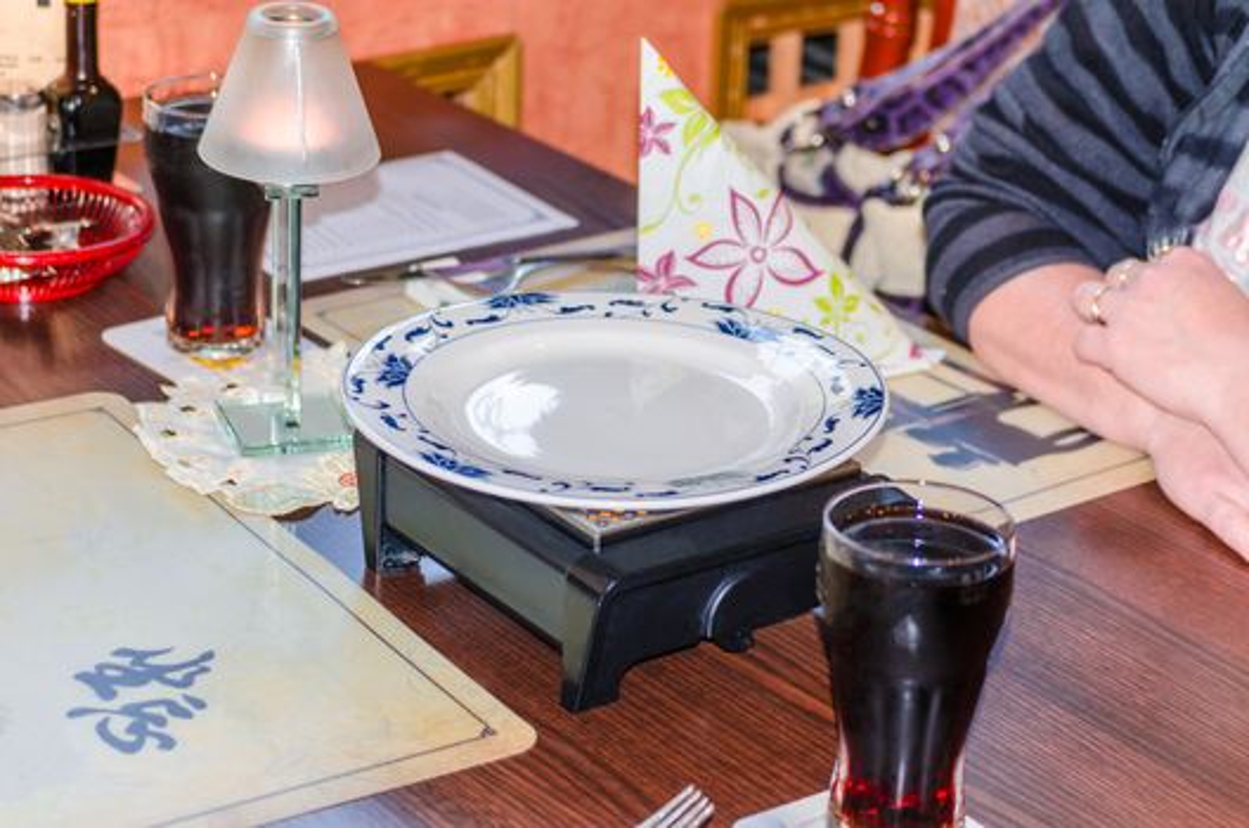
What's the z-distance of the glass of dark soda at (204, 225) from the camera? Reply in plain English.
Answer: 1.69 metres or so.
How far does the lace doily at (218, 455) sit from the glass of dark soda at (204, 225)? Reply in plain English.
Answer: About 0.16 metres, straight-line.
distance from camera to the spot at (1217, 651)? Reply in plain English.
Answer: The camera is 1.46 metres from the spot at (1217, 651).
